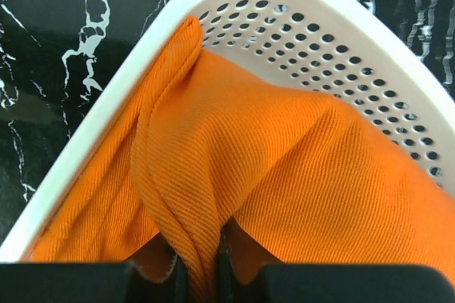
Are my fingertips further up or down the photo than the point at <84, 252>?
In the photo, the fingertips appear further up.
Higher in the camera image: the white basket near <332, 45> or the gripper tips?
In the camera image, the white basket near <332, 45> appears higher than the gripper tips.
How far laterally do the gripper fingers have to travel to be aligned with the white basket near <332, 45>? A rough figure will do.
I'd say 8cm to the right.
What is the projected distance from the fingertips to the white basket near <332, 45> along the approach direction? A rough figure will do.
Estimated 10cm.
